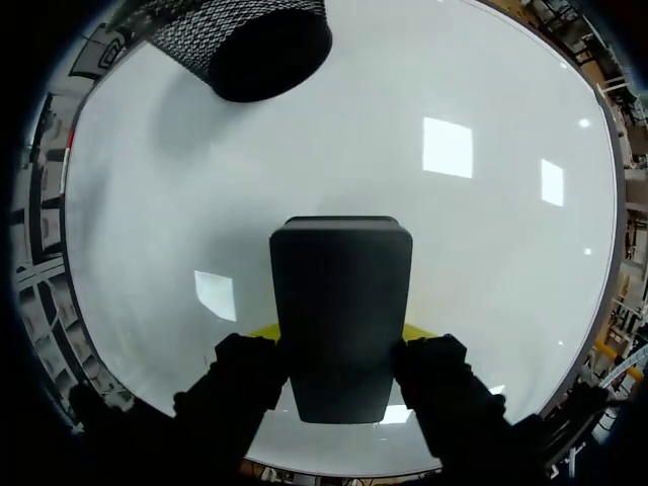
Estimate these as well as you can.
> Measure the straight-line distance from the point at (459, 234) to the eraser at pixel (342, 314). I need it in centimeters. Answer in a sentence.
The estimated distance from the eraser at pixel (342, 314) to the point at (459, 234) is 7.5 centimeters.
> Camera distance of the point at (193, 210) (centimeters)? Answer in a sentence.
The point at (193, 210) is at a depth of 10.9 centimeters.
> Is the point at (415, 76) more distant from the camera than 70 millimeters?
Yes
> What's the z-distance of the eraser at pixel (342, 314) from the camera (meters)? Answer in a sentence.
The camera sees the eraser at pixel (342, 314) at a depth of 0.079 meters.
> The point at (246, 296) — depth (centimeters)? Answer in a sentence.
Relative to the camera, the point at (246, 296) sits at a depth of 11.6 centimeters.
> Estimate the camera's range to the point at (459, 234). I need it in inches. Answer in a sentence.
The distance between the lens and the point at (459, 234) is 4.0 inches.
